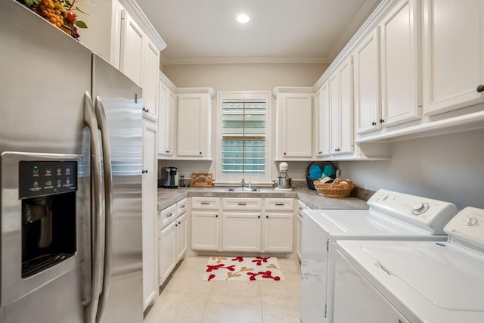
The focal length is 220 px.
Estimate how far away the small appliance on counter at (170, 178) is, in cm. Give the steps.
Edges: (169, 166), (169, 188)
Real span ≈ 30.1 cm
Span in pixels = 188 - 166 = 22 px
Distance from the camera = focal length * real span / span in pixels = 220 * 30.1 / 22 = 301.0 cm
